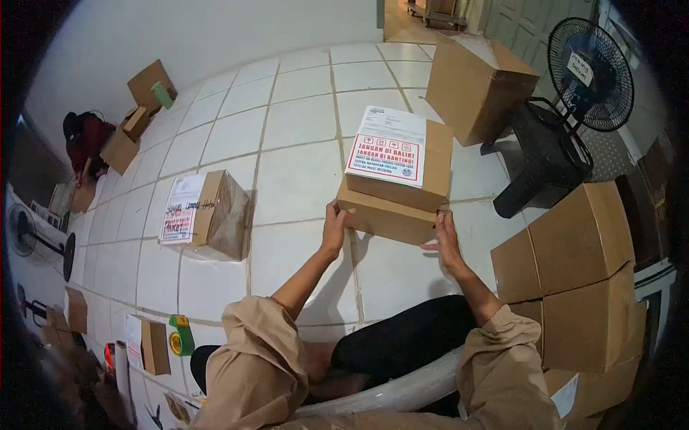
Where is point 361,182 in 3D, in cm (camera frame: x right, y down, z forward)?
(3.3, -6.4, 45.3)

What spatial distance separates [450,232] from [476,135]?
1.634ft

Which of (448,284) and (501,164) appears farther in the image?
(501,164)

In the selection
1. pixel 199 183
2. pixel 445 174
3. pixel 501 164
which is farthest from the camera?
pixel 501 164

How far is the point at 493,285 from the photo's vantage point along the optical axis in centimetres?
53.2

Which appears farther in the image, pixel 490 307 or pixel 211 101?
pixel 211 101

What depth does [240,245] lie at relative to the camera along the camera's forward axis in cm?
61.0

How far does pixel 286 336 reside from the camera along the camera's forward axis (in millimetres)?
299

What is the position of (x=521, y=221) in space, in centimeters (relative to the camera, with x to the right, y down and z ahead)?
(57.7, 2.6, 55.7)

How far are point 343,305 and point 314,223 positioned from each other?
9.69 inches

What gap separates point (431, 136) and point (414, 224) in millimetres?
208

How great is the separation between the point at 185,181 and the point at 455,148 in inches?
36.38

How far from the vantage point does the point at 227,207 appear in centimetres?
54.7

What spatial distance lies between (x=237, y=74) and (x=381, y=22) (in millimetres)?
1023

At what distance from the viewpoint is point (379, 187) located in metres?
0.445

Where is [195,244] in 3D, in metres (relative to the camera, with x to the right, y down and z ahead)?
(-0.379, 0.077, 0.460)

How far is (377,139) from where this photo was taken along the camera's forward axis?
43.3 centimetres

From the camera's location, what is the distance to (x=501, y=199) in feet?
1.918

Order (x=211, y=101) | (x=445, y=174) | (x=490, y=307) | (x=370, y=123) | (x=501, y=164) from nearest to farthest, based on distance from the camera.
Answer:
(x=490, y=307), (x=445, y=174), (x=370, y=123), (x=501, y=164), (x=211, y=101)

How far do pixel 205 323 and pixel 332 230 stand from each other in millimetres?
537

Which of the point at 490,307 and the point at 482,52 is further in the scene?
the point at 482,52

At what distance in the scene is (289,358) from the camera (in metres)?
0.282

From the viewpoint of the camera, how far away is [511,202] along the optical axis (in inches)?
21.84
